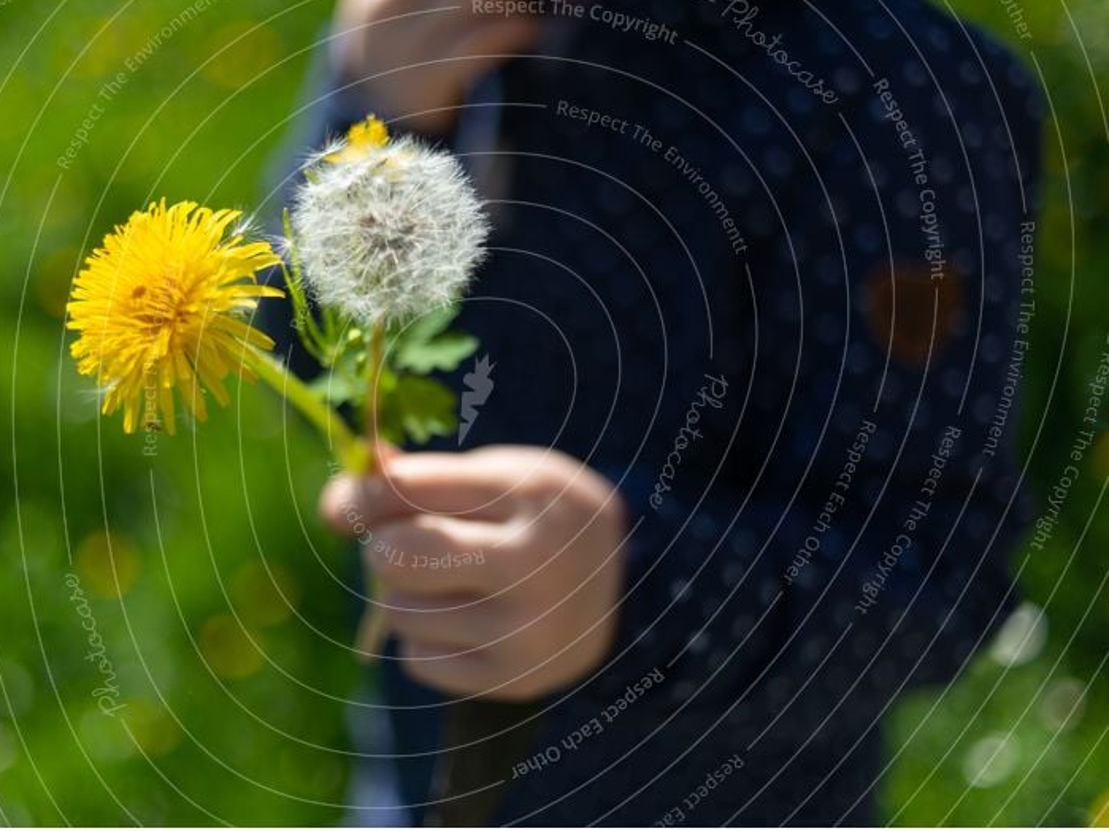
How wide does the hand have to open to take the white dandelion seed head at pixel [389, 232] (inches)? about 1.6 inches
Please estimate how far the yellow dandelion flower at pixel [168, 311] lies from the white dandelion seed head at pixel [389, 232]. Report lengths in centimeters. about 4.8 centimeters
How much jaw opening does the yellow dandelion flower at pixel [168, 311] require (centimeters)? about 4.6 centimeters
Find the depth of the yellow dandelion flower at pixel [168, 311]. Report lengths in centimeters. about 39.5 centimeters
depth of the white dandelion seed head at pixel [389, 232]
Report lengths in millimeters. about 409 millimeters
